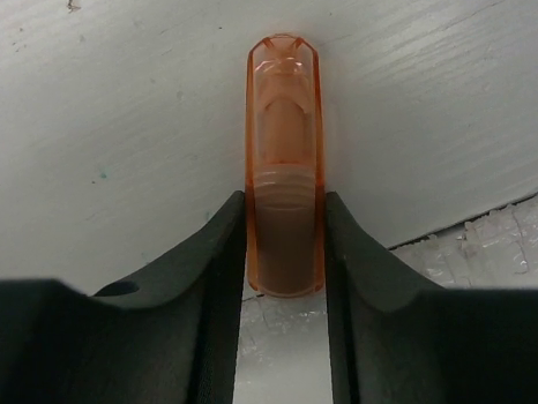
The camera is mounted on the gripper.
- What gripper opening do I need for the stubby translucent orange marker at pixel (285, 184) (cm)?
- approximately 2.4 centimetres
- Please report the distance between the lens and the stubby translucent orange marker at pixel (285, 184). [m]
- approximately 0.136 metres
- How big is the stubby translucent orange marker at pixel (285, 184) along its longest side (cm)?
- approximately 8.3 centimetres
